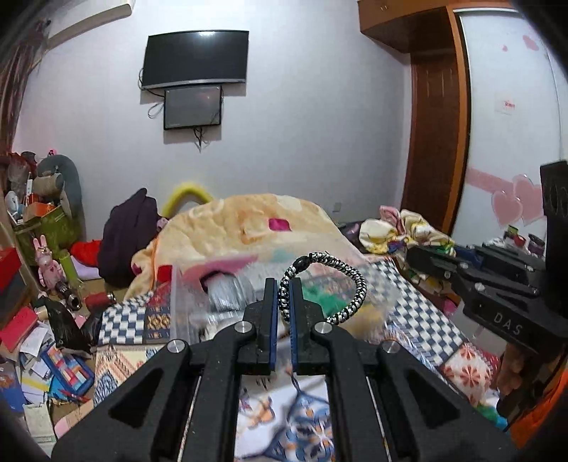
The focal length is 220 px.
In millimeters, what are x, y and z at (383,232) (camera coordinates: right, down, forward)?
(80, 3, 162)

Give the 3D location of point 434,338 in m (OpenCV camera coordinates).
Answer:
(0.221, 0.161, 0.236)

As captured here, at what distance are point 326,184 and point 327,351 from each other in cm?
189.0

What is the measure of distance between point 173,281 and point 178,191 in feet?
4.521

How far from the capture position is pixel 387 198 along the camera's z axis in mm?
2248

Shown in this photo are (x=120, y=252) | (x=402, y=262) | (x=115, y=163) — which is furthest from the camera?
(x=115, y=163)

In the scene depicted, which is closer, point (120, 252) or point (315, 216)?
point (120, 252)

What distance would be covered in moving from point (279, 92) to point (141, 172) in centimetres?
116.4

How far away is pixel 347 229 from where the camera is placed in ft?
5.341

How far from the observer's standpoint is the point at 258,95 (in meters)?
1.359

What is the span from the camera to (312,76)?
1424mm

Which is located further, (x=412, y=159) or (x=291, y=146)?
(x=412, y=159)

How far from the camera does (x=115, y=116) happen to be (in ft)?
3.333

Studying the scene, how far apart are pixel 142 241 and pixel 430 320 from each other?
2.856ft

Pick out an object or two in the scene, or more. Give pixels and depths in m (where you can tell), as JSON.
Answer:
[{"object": "black-and-white braided hair tie", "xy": [350, 284]}, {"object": "wooden door", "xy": [437, 142], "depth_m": 1.600}]

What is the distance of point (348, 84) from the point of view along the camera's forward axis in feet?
5.087

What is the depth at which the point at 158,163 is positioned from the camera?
1.292 metres

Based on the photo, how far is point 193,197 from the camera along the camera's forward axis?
147.2 centimetres
